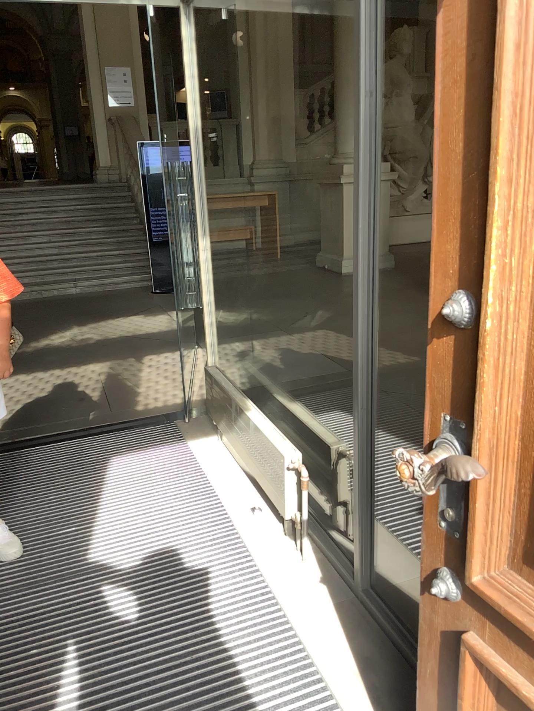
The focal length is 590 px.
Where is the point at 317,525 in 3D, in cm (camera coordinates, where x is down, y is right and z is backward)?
(73, 21, -242)

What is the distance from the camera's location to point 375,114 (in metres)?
1.59

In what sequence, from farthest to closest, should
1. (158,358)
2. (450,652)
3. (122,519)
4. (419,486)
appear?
(158,358)
(122,519)
(450,652)
(419,486)

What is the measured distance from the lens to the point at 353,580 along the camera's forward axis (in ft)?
6.70

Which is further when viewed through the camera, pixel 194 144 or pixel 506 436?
pixel 194 144

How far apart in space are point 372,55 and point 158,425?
257 cm

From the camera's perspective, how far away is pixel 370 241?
1.74 meters

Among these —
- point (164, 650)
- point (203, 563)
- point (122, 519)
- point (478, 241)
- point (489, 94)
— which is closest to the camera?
point (489, 94)

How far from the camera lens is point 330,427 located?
132 inches

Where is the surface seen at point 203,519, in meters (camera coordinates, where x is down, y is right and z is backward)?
(0.75, -0.27, -2.58)

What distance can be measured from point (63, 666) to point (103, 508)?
0.91m

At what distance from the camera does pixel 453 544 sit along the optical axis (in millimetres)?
1076

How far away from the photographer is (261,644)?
1.88 metres

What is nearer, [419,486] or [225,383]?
[419,486]

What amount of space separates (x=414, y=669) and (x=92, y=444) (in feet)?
7.42

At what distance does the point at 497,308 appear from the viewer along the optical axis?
85cm

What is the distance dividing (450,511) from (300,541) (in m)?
1.40

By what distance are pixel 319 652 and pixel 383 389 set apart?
90.4 inches

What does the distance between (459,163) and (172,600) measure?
180 centimetres

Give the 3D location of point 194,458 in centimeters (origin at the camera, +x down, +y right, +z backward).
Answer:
(59, -38, -314)

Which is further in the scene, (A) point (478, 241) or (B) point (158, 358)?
(B) point (158, 358)

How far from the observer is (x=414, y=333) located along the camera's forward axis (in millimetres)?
4949

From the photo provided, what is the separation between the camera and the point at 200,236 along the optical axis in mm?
3387
